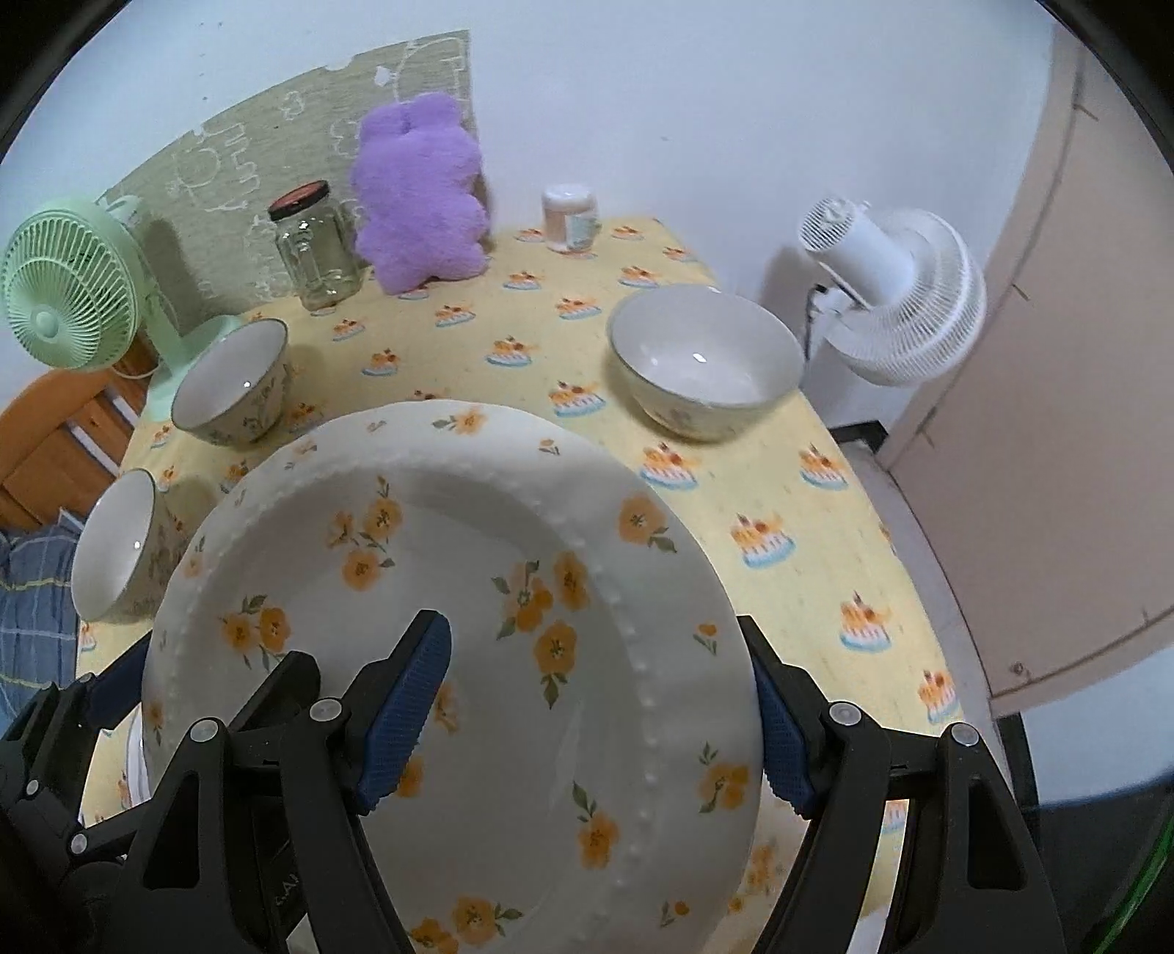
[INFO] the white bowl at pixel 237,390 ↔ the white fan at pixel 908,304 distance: 0.787 metres.
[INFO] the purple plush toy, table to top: 0.169 metres.
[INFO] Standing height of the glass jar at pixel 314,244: 0.138 metres.
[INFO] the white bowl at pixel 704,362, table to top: 0.072 metres.
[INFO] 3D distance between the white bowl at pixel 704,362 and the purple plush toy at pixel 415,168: 0.341 metres.
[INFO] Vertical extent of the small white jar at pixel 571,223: 0.072 metres.
